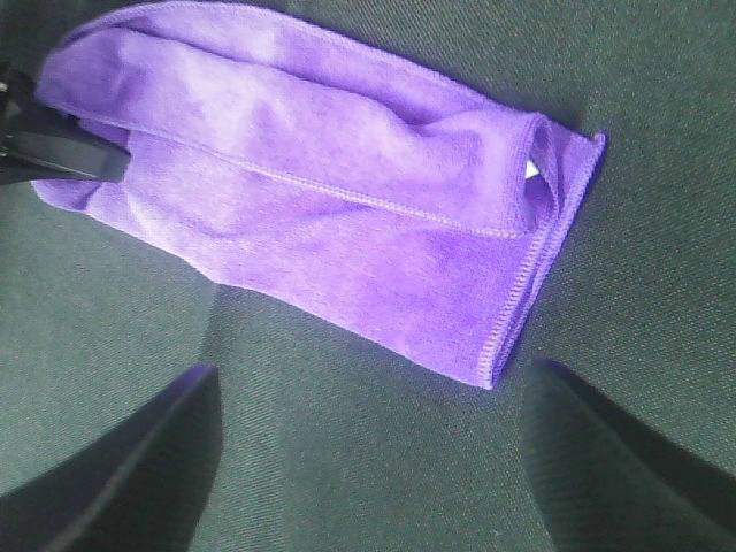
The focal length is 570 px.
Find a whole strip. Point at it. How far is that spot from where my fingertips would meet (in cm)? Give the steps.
Where the fingertips would meet: pixel (369, 405), depth: about 12.0 cm
Whole strip: pixel (344, 219), depth: about 27.5 cm
Forward = object depth - fingertip depth = 27.5 - 12.0 = 15.5 cm
Right of the fingertips: about -1.2 cm
Down from the fingertips: about -4.9 cm
Straight-line distance = sqrt(forward^2 + right^2 + down^2) = sqrt(15.5^2 + (-1.2)^2 + (-4.9)^2) = 16.3 cm
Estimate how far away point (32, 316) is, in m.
0.388
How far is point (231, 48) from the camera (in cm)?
29.7
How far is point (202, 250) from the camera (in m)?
0.306
